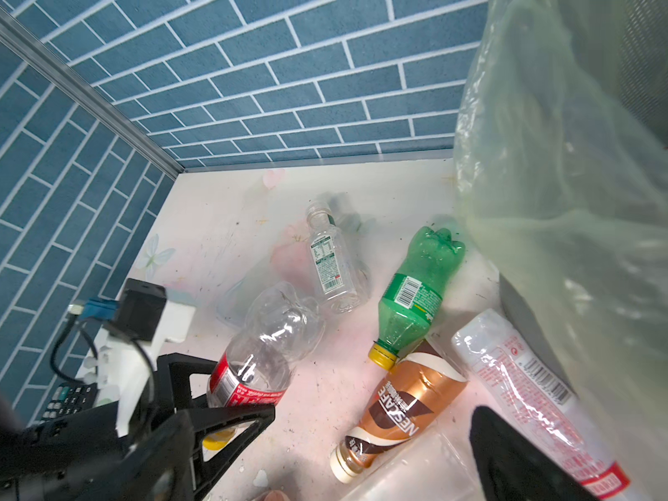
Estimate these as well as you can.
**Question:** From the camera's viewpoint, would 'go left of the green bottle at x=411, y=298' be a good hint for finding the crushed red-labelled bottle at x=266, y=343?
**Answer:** yes

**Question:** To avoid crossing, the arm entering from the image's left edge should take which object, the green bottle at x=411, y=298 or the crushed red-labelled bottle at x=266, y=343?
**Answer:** the crushed red-labelled bottle

